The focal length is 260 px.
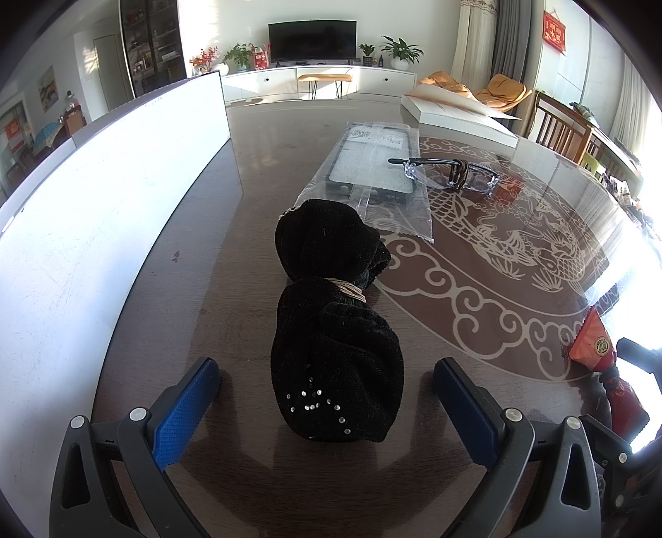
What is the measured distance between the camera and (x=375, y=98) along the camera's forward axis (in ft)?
7.17

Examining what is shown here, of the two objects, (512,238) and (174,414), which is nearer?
(174,414)

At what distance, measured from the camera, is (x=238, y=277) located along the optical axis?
157 mm

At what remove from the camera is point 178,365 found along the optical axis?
122 mm

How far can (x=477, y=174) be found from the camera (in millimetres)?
236

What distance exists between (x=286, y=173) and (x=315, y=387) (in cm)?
21.0

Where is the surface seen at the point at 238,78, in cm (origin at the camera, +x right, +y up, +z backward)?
(-94.9, 232.2, -199.7)

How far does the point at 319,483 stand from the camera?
0.09m

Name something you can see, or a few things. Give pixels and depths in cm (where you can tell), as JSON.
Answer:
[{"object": "tan cord", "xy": [349, 289]}, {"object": "dark phone case", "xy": [372, 170], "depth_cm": 21.2}]

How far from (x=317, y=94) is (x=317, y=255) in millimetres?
2855

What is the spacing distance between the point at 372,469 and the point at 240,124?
0.46 meters

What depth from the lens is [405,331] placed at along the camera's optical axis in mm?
133

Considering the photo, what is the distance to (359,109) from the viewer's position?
373 millimetres

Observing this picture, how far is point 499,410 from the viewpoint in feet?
0.22

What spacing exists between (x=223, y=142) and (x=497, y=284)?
34.8 cm

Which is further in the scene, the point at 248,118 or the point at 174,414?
the point at 248,118

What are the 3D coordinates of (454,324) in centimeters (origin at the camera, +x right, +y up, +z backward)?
(7.6, -2.1, -13.4)

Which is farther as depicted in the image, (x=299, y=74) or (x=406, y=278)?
(x=299, y=74)
